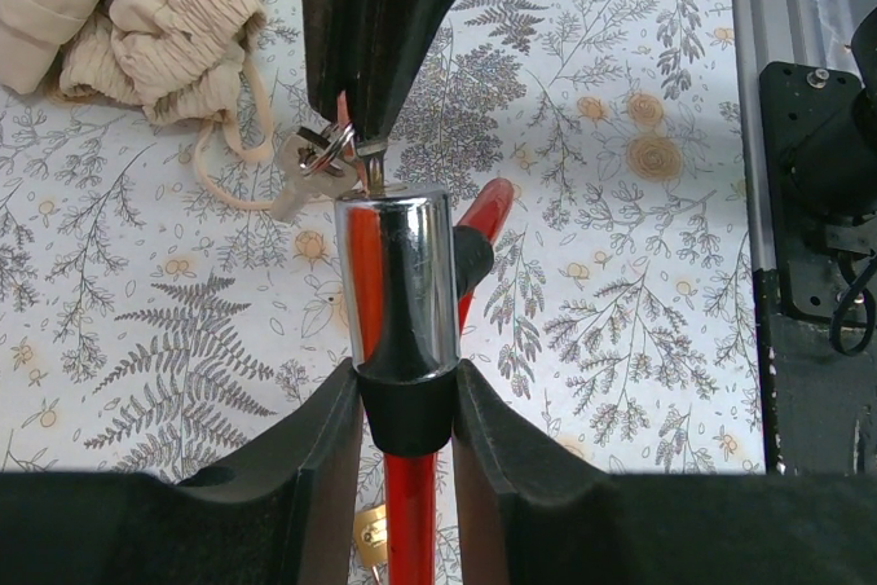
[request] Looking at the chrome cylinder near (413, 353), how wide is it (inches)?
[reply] 0.9 in.
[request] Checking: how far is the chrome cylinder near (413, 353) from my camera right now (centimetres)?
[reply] 11.8 cm.
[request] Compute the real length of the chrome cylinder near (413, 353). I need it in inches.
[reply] 1.6 in.
